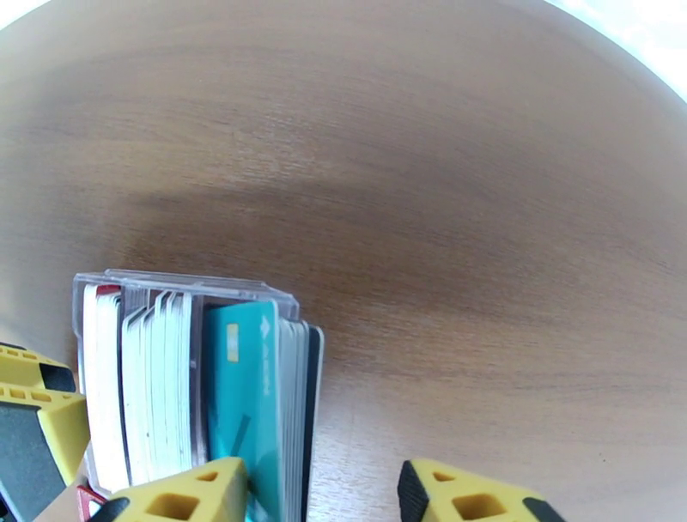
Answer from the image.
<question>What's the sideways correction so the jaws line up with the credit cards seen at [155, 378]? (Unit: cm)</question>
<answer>left 6</answer>
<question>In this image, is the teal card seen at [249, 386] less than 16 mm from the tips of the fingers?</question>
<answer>no</answer>
